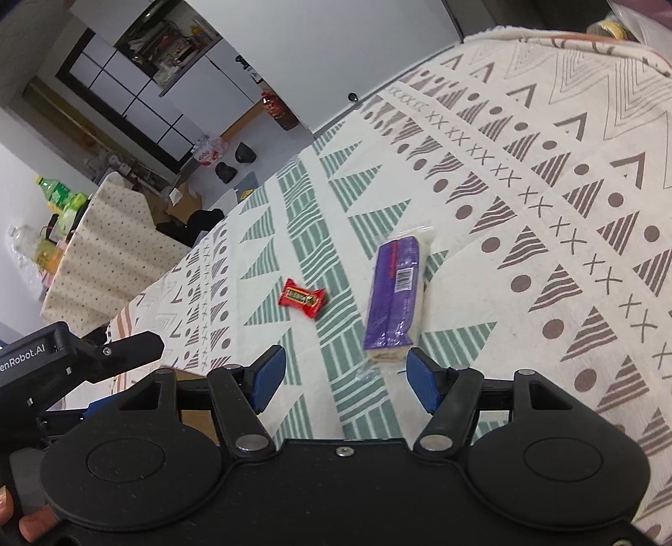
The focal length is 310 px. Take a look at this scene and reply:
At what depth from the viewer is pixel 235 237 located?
51.3 centimetres

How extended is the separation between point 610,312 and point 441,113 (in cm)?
31.3

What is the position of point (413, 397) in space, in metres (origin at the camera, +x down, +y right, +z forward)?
(0.092, 0.052, 0.224)

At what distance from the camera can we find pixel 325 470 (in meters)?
0.050

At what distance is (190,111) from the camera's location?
6.884 ft

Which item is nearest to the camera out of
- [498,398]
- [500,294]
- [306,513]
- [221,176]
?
[306,513]

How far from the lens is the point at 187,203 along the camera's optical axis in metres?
1.841

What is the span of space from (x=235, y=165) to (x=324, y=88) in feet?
3.121

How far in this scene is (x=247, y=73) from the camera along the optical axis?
6.608 feet

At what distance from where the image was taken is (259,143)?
6.251ft

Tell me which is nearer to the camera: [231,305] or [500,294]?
[500,294]

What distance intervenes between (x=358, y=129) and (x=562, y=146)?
308 millimetres

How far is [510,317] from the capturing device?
211 mm

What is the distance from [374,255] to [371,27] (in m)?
1.311

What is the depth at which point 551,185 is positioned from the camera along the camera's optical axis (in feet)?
0.764

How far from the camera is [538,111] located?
0.873 ft

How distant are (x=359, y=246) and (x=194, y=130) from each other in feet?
10.192

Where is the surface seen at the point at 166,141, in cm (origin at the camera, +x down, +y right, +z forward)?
(-139.0, -183.5, 263.4)

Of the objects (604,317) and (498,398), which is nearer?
(498,398)

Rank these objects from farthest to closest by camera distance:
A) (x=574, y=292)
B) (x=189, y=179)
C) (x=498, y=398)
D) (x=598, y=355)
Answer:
1. (x=189, y=179)
2. (x=574, y=292)
3. (x=598, y=355)
4. (x=498, y=398)

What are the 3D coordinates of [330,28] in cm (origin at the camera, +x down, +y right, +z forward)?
(-106.1, -5.9, 103.2)

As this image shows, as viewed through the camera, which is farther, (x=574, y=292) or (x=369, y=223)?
(x=369, y=223)

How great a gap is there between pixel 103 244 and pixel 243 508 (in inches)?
37.37
